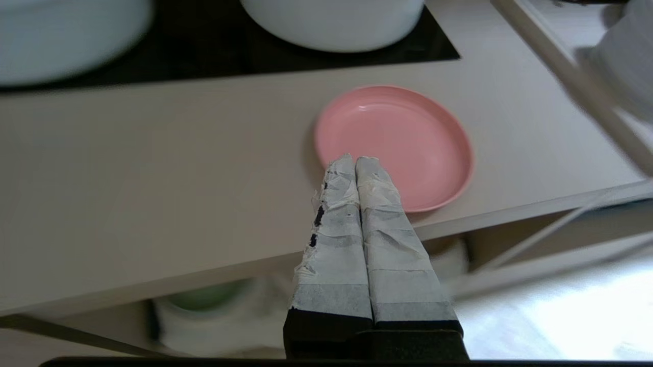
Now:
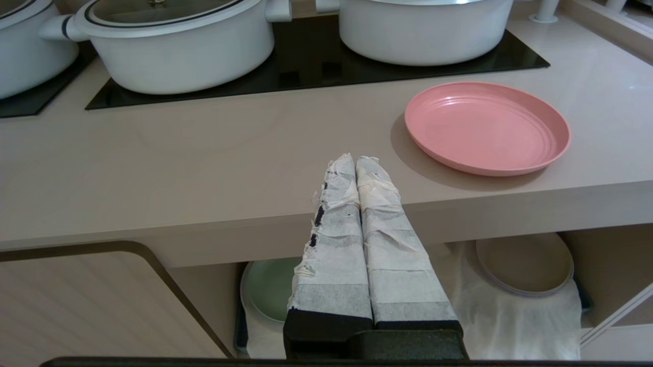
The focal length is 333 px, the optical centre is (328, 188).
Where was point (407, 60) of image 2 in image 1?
[320, 45]
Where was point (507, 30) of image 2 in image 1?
[425, 7]
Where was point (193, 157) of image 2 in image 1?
[60, 194]
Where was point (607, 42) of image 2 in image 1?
[511, 28]
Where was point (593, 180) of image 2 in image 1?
[488, 207]
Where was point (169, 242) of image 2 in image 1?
[45, 314]
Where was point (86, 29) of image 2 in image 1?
out of view
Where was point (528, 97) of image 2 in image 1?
[440, 108]
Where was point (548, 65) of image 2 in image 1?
[458, 57]
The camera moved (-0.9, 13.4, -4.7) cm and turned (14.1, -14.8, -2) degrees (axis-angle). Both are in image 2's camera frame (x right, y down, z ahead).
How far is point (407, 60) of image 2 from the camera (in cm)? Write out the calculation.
Same point in image 1: (320, 45)
Lens distortion: small
With the camera's turn undone = (320, 45) rotated by (-14.1, 14.8, 2) degrees = (409, 133)
Disparity in y = 133 − 60 = 73 px
Pixels from centre = 133 − 188 = -55 px
Depth = (focal length × move down − pixels from centre × move ahead) ÷ disparity = (333 × 13.4 − (-55) × (-4.7)) ÷ 73 = (4462.2 − 258.5) ÷ 73 = 4203.7 ÷ 73 = 57.6 cm
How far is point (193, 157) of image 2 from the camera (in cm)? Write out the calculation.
Same point in image 1: (60, 194)
Lens distortion: small
With the camera's turn undone = (60, 194) rotated by (-14.1, 14.8, 2) degrees = (173, 264)
Disparity in y = 264 − 157 = 107 px
Pixels from centre = 264 − 188 = 76 px
Depth = (focal length × move down − pixels from centre × move ahead) ÷ disparity = (333 × 13.4 − 76 × (-4.7)) ÷ 107 = (4462.2 − (-357.2)) ÷ 107 = 4819.4 ÷ 107 = 45.0 cm
